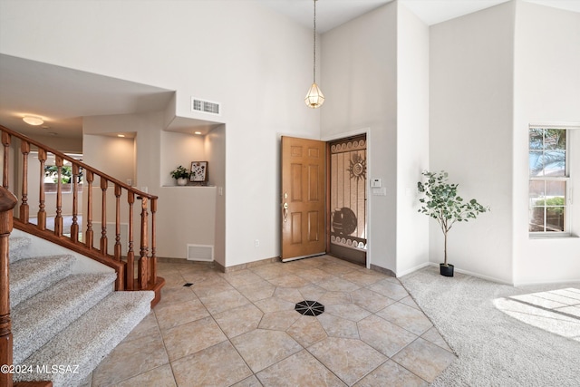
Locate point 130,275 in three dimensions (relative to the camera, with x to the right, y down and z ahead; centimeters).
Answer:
(-169, 87, 257)

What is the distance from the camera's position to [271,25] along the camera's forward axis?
4023 millimetres

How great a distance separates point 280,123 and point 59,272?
11.0 ft

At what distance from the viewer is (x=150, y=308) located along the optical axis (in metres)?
2.50

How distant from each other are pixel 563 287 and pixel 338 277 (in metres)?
2.85

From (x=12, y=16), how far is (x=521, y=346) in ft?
17.7

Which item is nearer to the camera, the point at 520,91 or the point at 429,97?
the point at 520,91

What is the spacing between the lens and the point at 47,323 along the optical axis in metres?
1.67

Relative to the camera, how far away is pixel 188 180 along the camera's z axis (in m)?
4.46

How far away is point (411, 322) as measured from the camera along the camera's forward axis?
7.62 ft

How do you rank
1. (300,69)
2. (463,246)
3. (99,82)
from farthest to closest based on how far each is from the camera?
(300,69) > (463,246) > (99,82)

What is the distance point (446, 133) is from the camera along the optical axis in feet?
12.5

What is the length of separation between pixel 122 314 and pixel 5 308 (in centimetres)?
99

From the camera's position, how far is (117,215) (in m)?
2.45

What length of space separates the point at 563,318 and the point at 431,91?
130 inches

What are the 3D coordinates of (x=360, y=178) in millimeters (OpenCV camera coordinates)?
(1164, -240, 4031)

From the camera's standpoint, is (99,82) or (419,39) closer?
(99,82)

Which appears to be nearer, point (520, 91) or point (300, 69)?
point (520, 91)

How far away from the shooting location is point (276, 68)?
13.5ft

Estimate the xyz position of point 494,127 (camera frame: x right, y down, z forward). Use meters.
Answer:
(2.83, -0.92, 3.37)

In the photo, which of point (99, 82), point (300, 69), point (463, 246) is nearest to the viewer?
point (99, 82)

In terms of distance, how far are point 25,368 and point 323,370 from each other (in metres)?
1.82

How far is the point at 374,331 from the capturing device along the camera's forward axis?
7.11 ft
